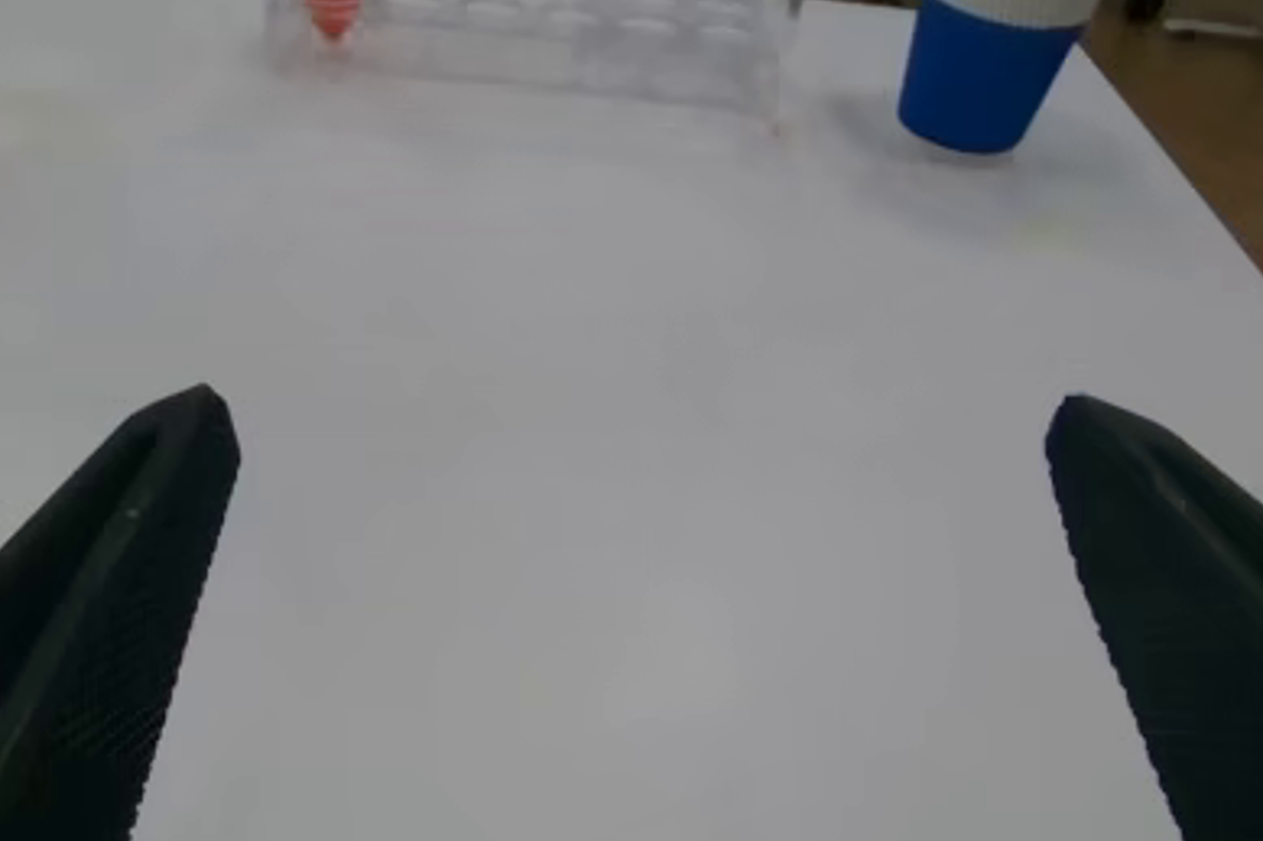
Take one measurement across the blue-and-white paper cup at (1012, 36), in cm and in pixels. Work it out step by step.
Actual span: about 6.3 cm
Endpoints: (918, 18), (1068, 47)
Span in the image = sqrt((1068 - 918)^2 + (47 - 18)^2) = 153 px
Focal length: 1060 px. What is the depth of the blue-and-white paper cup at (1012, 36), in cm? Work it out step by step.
Depth = focal length * actual span / span in the image = 1060 * 6.3 / 153 = 43.6 cm
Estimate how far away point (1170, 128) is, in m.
2.281
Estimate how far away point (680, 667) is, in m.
0.275
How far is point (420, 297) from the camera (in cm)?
37.8
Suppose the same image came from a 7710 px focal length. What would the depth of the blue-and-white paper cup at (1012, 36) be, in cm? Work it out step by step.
Depth = focal length * actual span / span in the image = 7710 * 6.3 / 153 = 317.5 cm
